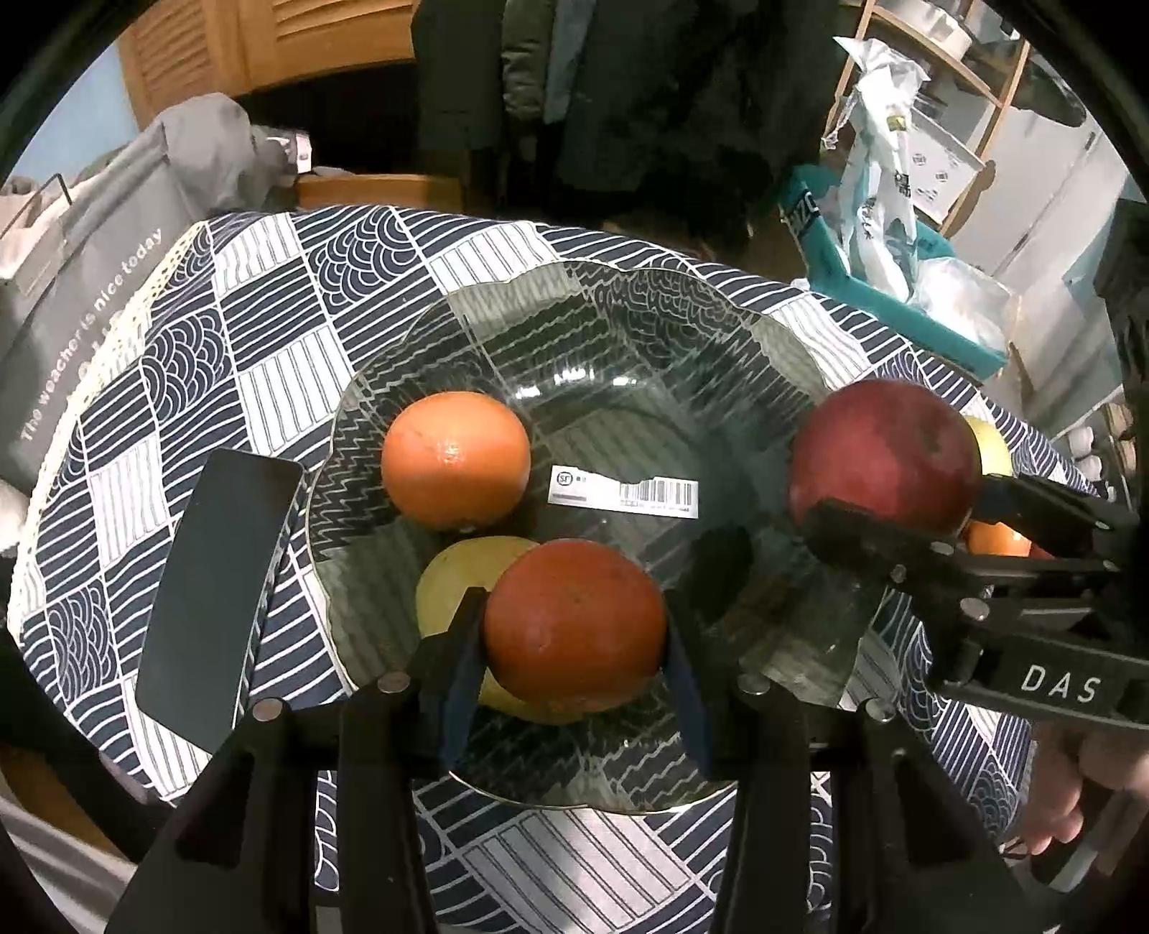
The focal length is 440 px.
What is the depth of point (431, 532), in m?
0.19
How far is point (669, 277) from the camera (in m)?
0.21
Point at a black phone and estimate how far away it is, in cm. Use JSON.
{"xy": [229, 543], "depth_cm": 17.5}
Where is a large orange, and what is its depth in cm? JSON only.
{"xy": [576, 621], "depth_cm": 9.2}
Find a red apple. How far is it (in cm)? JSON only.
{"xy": [883, 445], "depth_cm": 10.6}
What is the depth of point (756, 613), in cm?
18.6
